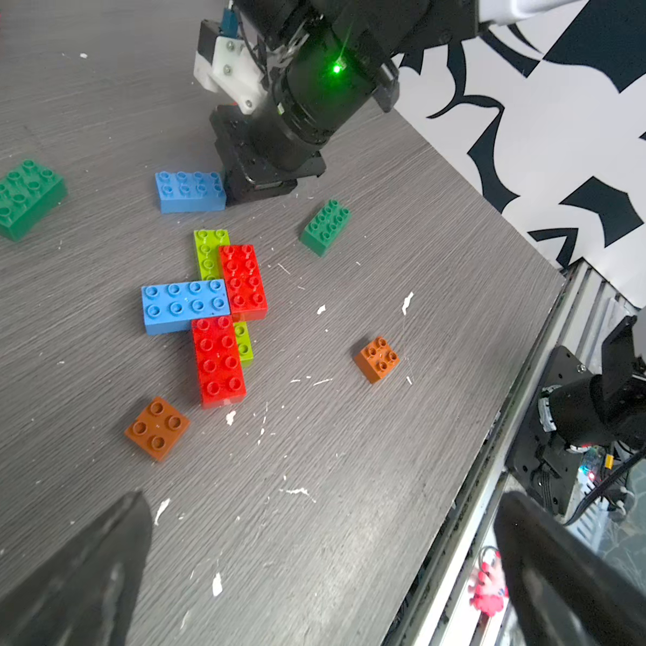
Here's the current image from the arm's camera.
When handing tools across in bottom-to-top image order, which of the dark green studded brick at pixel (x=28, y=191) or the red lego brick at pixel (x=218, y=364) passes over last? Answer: the dark green studded brick
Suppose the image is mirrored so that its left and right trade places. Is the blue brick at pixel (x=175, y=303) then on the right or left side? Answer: right
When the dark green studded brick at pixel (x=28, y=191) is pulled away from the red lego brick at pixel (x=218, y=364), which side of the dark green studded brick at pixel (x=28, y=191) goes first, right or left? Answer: left
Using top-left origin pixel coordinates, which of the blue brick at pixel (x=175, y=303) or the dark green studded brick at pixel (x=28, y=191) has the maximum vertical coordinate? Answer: the blue brick
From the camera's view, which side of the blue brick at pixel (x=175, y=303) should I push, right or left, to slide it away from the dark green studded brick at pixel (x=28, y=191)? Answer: left
